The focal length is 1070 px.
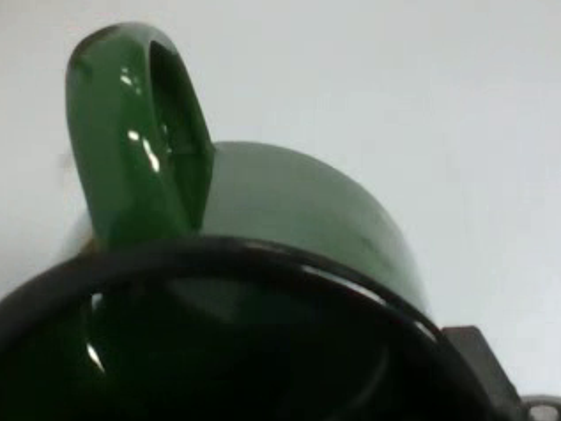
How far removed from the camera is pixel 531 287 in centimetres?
40.6

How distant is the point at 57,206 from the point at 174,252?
279 mm

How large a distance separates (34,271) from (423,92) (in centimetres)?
16.5

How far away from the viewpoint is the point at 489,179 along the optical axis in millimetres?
412

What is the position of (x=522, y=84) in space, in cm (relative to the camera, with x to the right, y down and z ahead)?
(9.3, -4.9, 41.8)

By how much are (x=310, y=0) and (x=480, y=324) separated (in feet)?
0.466

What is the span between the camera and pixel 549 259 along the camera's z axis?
1.336 feet

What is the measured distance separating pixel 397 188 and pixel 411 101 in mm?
34

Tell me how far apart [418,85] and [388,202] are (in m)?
0.047

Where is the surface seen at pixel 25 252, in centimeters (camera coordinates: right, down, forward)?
(-9.7, 1.6, 40.7)

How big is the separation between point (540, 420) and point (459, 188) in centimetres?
26.7

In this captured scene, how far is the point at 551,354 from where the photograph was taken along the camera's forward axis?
1.319ft

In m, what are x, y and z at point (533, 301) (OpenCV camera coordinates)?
(0.095, 0.035, 0.405)

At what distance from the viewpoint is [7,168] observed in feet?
1.353

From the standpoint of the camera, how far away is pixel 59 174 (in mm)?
412

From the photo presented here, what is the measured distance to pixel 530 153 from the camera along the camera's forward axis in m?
0.414

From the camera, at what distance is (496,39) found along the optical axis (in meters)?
0.421

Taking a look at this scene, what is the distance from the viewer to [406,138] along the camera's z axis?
415mm
